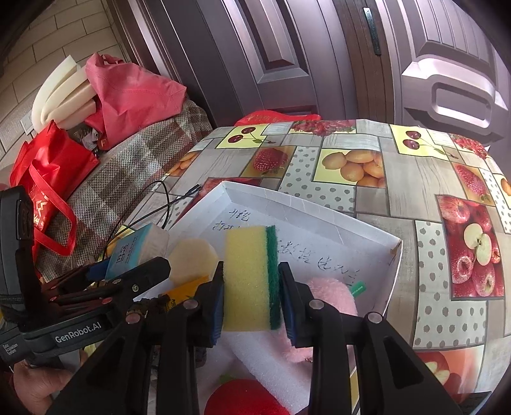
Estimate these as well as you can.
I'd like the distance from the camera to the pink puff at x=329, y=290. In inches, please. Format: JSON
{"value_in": 5.5}
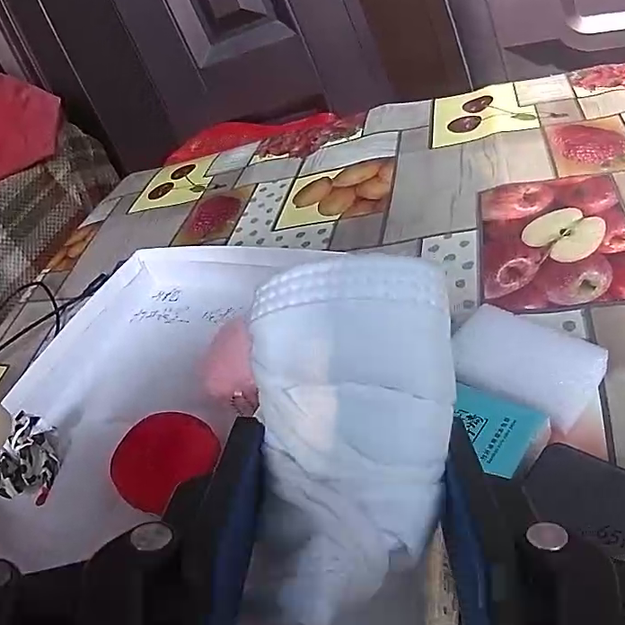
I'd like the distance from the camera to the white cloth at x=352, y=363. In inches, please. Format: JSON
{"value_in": 3.9}
